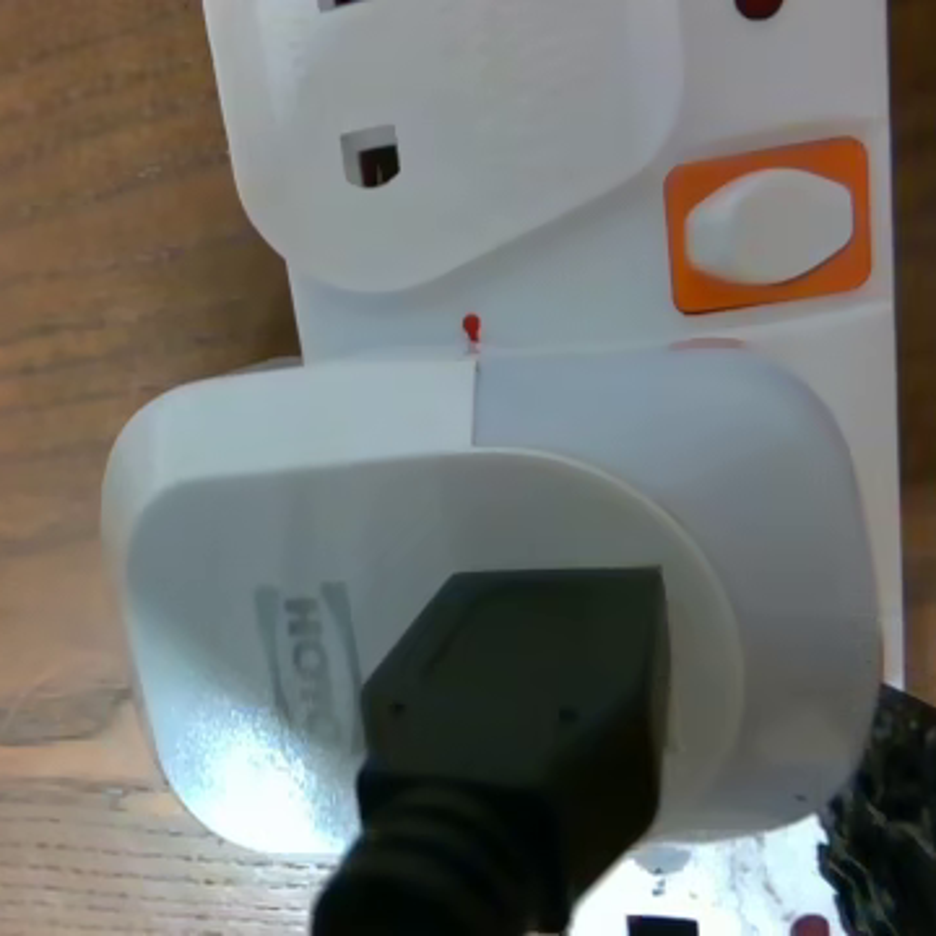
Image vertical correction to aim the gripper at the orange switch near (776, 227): up
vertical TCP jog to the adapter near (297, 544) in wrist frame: up 3.6 centimetres
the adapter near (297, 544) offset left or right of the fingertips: left 0.3 centimetres
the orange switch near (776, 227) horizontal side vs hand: right
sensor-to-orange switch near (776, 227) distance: 8.5 centimetres
